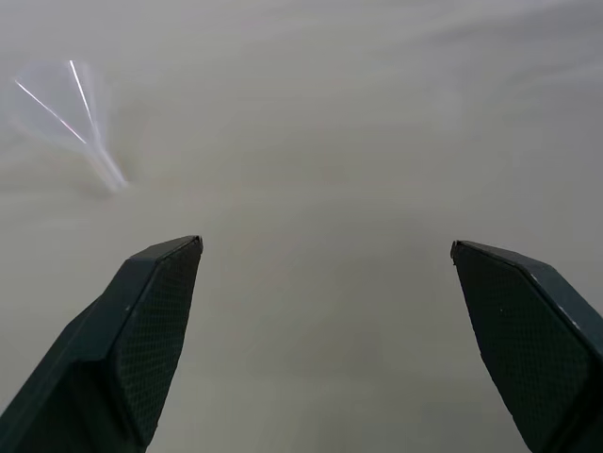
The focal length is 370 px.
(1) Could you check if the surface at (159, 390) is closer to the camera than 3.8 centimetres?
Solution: no
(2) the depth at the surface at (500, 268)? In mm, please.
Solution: 78 millimetres
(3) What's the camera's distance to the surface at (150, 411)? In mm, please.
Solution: 67 millimetres
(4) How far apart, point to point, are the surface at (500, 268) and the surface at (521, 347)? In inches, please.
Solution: 0.6 inches
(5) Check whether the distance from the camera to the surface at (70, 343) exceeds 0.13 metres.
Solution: no
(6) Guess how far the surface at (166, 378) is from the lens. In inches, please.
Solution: 2.9 inches
